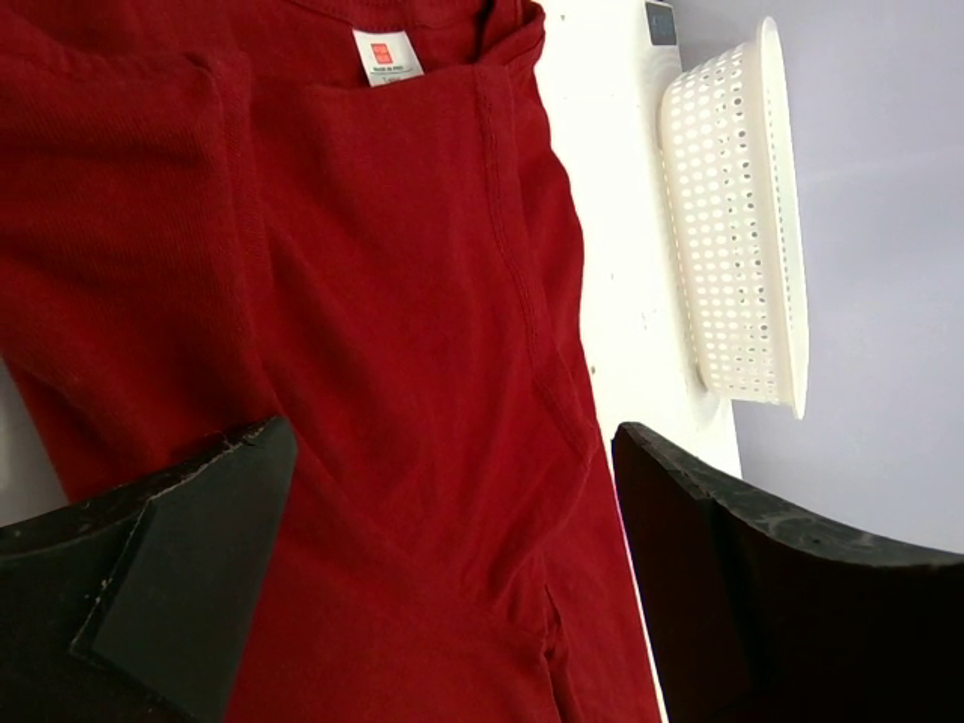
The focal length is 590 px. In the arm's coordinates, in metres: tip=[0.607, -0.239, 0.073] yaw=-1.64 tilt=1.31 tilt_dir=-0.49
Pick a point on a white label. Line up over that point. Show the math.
White label: at (389, 59)
Spot straight below the gripper: (342, 439)
Error right in the image: about 0.011 m
Error up in the image: about 0.130 m
Image right, in the arm's axes = (cos(yaw), sin(yaw)) = (cos(-1.64), sin(-1.64)) = (-0.069, -0.998)
Image up, in the arm's axes = (-sin(yaw), cos(yaw)) = (0.998, -0.069)
Move = error right * image right + error up * image up = 0.011 * (-0.069, -0.998) + 0.130 * (0.998, -0.069) = (0.129, -0.020) m
Target = tip + move = (0.607, -0.239) + (0.129, -0.020) = (0.736, -0.259) m
Length of the move = sqrt(0.129^2 + (-0.020)^2) = 0.131 m
Lined up before moving (within 0.02 m)? 0.131 >= 0.02, so no
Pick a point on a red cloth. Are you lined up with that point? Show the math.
Red cloth: at (249, 234)
Spot straight below the gripper: (342, 439)
Error right in the image: about -0.040 m
Error up in the image: about 0.046 m
Image right, in the arm's axes = (cos(yaw), sin(yaw)) = (cos(-1.64), sin(-1.64)) = (-0.069, -0.998)
Image up, in the arm's axes = (-sin(yaw), cos(yaw)) = (0.998, -0.069)
Move = error right * image right + error up * image up = -0.040 * (-0.069, -0.998) + 0.046 * (0.998, -0.069) = (0.049, 0.037) m
Target = tip + move = (0.607, -0.239) + (0.049, 0.037) = (0.656, -0.202) m
Length of the move = sqrt(0.049^2 + 0.037^2) = 0.061 m
Lined up (within 0.02 m)? 0.061 >= 0.02, so no
